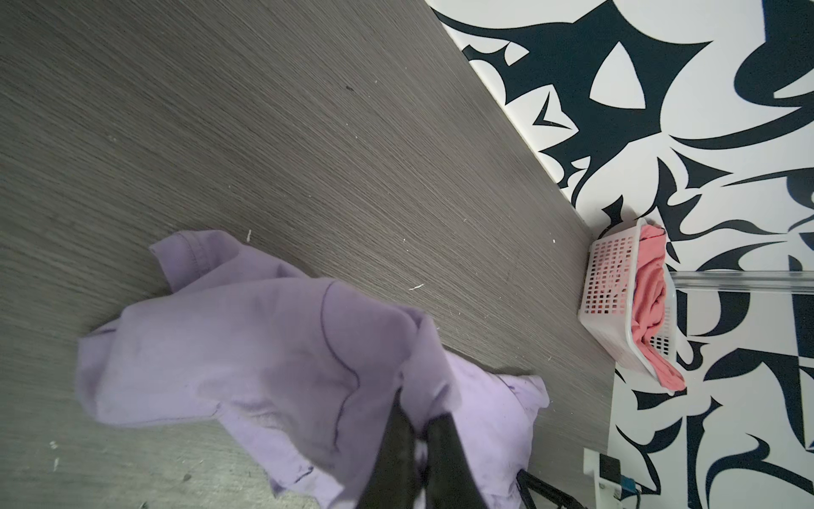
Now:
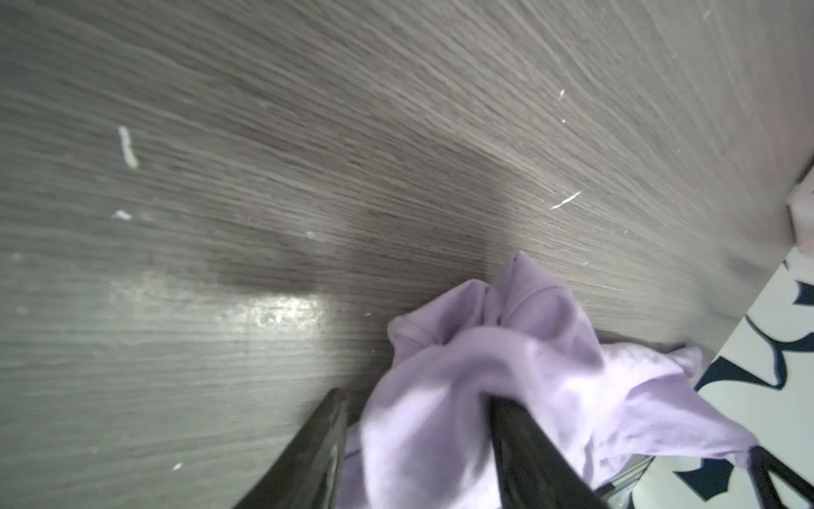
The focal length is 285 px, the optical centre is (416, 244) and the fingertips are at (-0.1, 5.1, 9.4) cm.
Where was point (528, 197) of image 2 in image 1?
[394, 280]
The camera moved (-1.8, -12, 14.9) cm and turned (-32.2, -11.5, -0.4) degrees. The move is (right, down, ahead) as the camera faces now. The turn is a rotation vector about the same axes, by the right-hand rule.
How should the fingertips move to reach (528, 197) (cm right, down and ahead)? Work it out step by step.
Match in image 1: (394, 280)
Lens distortion: small, but non-square pixels can throw off triangulation
Depth ≈ 15.1 cm
Right of the camera ≈ 5.9 cm
Down from the camera ≈ -2.3 cm
Offset = (right, down, depth) − fingertips = (5.9, -2.3, 15.1) − (-0.1, 5.1, 9.4) = (6.0, -7.4, 5.7) cm
Between the fingers? no
